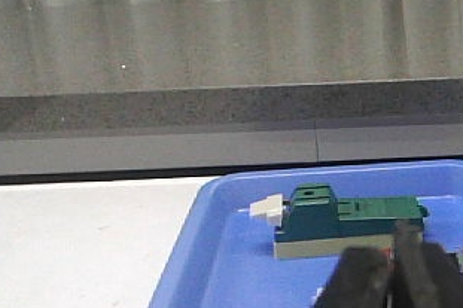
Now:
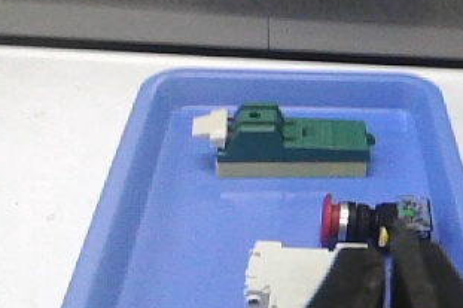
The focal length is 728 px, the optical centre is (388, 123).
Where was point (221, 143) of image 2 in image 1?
[277, 221]
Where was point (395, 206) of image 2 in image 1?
[455, 255]
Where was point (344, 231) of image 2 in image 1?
hidden
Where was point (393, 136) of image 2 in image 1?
[446, 214]
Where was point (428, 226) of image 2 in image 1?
out of view
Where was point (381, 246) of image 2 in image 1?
hidden
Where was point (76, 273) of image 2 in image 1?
out of view
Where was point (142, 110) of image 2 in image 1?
[201, 206]
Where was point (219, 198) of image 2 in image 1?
[279, 275]
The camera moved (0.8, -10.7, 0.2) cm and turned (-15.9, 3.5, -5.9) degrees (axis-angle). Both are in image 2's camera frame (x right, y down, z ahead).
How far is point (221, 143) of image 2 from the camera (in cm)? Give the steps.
Match in image 1: (277, 221)
Lens distortion: small
Corrected for the turn = (277, 221) rotated by (15.9, -3.5, 5.9) degrees = (231, 3)
Parallax in y = 3 - 143 = -140 px
Pixels from centre = 3 - 123 = -120 px
Depth = (focal length · move down - pixels from centre · move ahead) / parallax = (728 · (-10.7) - (-120) · 0.2) / (-140) = (-7789.6 - (-24)) / (-140) = -7765.6 / (-140) = 55.5 cm
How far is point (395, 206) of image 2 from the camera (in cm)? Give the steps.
Match in image 1: (455, 255)
Lens distortion: small
Corrected for the turn = (455, 255) rotated by (15.9, -3.5, 5.9) degrees = (406, 55)
Parallax in y = 55 - 206 = -151 px
Pixels from centre = 55 - 123 = -68 px
Depth = (focal length · move down - pixels from centre · move ahead) / parallax = (728 · (-10.7) - (-68) · 0.2) / (-151) = (-7789.6 - (-13.6)) / (-151) = -7776 / (-151) = 51.5 cm
